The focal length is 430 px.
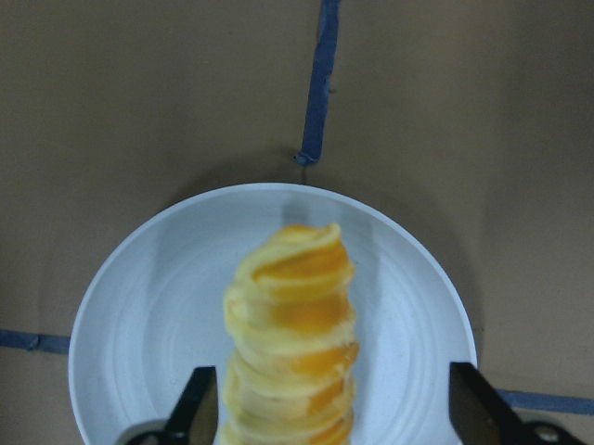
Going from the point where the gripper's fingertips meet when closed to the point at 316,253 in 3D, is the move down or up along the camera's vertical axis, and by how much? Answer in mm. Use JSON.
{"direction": "up", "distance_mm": 46}

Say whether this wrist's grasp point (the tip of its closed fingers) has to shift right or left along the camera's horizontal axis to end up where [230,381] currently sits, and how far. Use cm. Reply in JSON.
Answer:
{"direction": "left", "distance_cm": 4.1}

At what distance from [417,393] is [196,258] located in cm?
13.8

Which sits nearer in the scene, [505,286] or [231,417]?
[231,417]

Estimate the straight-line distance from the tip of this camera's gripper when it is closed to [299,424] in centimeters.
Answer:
2.8

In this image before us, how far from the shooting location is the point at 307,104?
217 millimetres

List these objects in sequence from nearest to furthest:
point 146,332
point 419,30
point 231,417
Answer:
1. point 231,417
2. point 419,30
3. point 146,332

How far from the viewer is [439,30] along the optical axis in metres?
0.211

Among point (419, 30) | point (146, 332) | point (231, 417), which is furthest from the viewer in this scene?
point (146, 332)

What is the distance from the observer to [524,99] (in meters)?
0.215

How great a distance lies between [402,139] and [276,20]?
0.283 ft

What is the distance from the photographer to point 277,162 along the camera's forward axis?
222 millimetres

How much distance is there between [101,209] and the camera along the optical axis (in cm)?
22.7

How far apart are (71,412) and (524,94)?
0.992 feet

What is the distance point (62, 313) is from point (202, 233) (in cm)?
9.6

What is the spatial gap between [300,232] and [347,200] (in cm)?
2.7

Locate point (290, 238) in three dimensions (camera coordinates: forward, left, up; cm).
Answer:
(18.9, 0.5, -0.8)

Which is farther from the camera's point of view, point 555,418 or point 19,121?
point 555,418

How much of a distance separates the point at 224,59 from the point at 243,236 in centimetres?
9.0

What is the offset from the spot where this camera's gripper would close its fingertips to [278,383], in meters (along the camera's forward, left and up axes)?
(0.010, 0.020, -0.005)

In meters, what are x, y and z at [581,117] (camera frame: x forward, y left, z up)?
(0.217, -0.141, 0.052)

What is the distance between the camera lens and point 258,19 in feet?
0.693

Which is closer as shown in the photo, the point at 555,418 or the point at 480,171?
the point at 480,171

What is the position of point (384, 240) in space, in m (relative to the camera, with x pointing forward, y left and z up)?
(0.209, -0.040, -0.010)

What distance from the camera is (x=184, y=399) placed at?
124mm

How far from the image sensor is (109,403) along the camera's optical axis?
0.742 ft

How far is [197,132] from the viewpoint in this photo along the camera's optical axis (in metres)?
0.220
